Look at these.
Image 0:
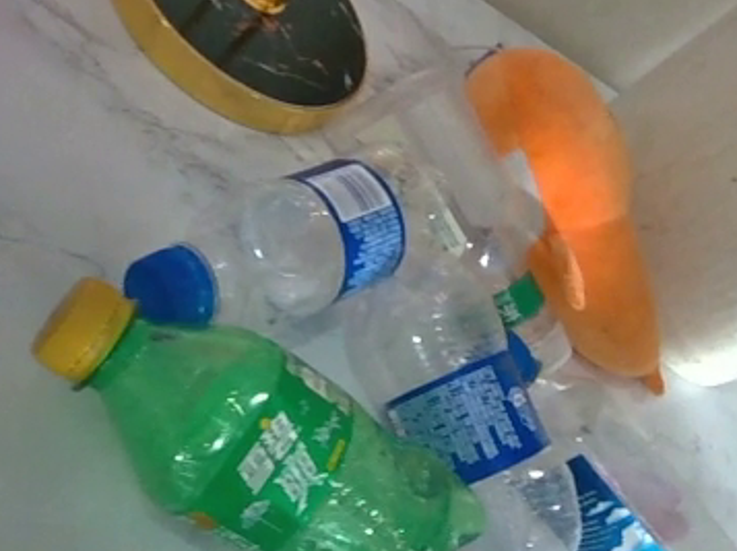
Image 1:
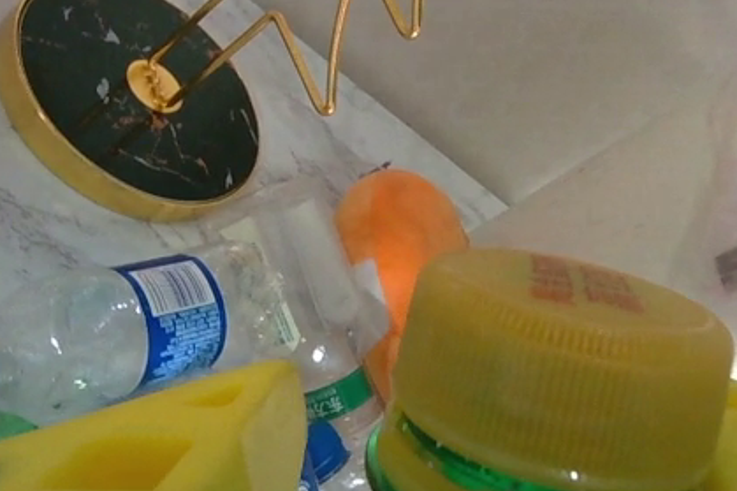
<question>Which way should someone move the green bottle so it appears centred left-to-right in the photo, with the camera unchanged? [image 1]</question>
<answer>Left.</answer>
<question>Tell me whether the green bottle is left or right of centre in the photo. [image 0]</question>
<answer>Left.</answer>
